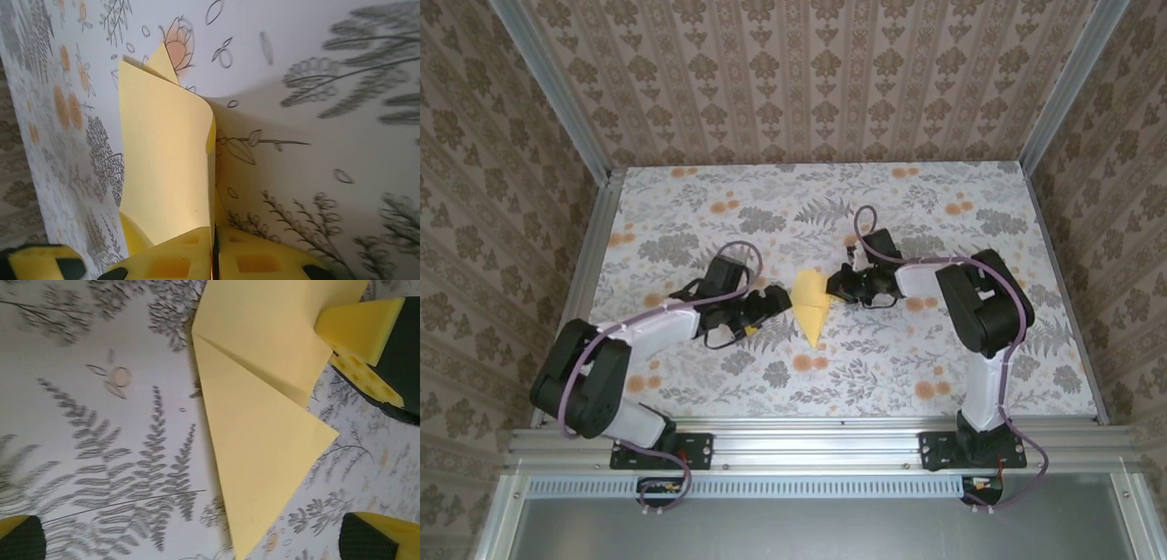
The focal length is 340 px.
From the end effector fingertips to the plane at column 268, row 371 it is 10.2 cm.
